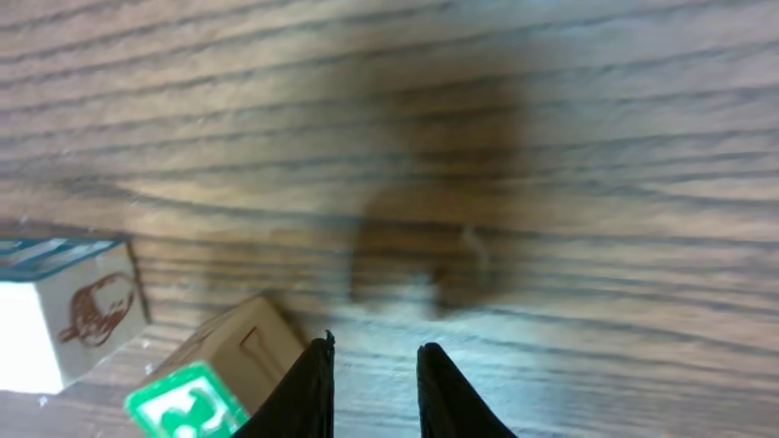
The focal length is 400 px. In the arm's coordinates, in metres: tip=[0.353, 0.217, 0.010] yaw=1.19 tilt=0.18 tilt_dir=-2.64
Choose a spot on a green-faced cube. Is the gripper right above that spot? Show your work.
Green-faced cube: pixel (208, 388)
Spot straight below the gripper: (394, 323)
Gap right in the image ≈ -0.039 m
Gap up in the image ≈ -0.004 m
Image right, in the arm's axes = (cos(yaw), sin(yaw)) = (cos(1.19), sin(1.19)) = (0.372, 0.928)
Image up, in the arm's axes = (-sin(yaw), cos(yaw)) = (-0.928, 0.372)
Move = gap right · image right + gap up · image up = -0.039 · (0.372, 0.928) + (-0.004) · (-0.928, 0.372) = (-0.011, -0.038) m
New position = tip + move = (0.353, 0.217) + (-0.011, -0.038) = (0.342, 0.179) m
Length of the move = √((-0.011)² + (-0.038)²) = 0.040 m
Lined up (within 0.02 m)? 0.040 ≥ 0.02, so no
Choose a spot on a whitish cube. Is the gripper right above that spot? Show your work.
Whitish cube: pixel (73, 313)
Spot straight below the gripper: (394, 323)
Gap right in the image ≈ -0.080 m
Gap up in the image ≈ 0.007 m
Image right, in the arm's axes = (cos(yaw), sin(yaw)) = (cos(1.19), sin(1.19)) = (0.372, 0.928)
Image up, in the arm's axes = (-sin(yaw), cos(yaw)) = (-0.928, 0.372)
Move = gap right · image right + gap up · image up = -0.080 · (0.372, 0.928) + 0.007 · (-0.928, 0.372) = (-0.036, -0.072) m
New position = tip + move = (0.353, 0.217) + (-0.036, -0.072) = (0.317, 0.145) m
Length of the move = √((-0.036)² + (-0.072)²) = 0.080 m
Lined up (within 0.02 m)? 0.080 ≥ 0.02, so no
